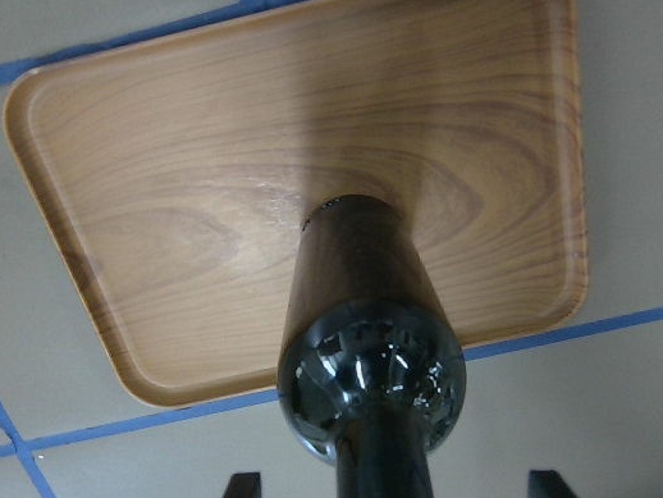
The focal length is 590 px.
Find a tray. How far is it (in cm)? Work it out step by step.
Location: (177, 155)
Edges: (56, 241), (579, 132)
Apparent span = sqrt((579 - 56)**2 + (241 - 132)**2) = 534 px
Real span ~ 31.1 cm
Depth = focal length * real span / apparent span = 590 * 31.1 / 534 = 34.4 cm
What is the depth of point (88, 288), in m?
0.36
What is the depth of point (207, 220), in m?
0.35
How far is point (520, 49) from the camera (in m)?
0.32
